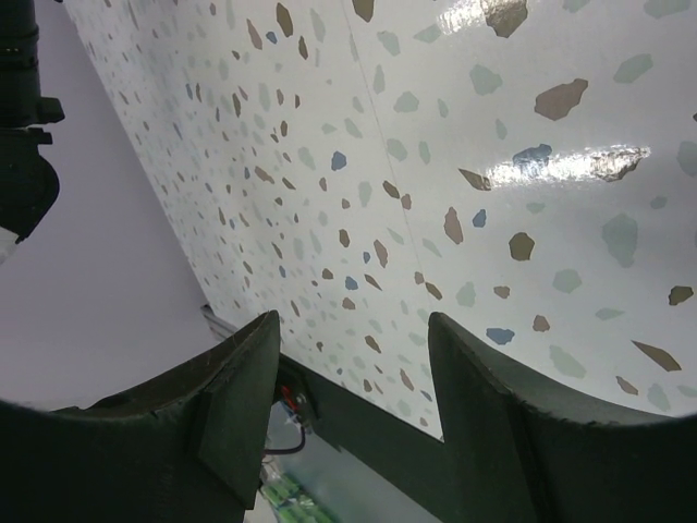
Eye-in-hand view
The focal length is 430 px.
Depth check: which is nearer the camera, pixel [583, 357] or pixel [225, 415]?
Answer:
Pretty sure it's pixel [225, 415].
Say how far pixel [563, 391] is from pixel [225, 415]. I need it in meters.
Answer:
Best guess: 0.066m.
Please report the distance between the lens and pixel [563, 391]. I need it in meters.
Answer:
About 0.079m.
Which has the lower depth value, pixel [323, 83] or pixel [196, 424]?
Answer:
Pixel [196, 424] is nearer the lens.
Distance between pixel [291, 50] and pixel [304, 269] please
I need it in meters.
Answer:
About 0.190m apart.
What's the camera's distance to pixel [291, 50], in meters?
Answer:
I'd say 0.263m.
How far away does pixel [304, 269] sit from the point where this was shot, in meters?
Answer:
Around 0.395m.
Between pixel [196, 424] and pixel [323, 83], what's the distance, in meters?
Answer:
About 0.227m apart.
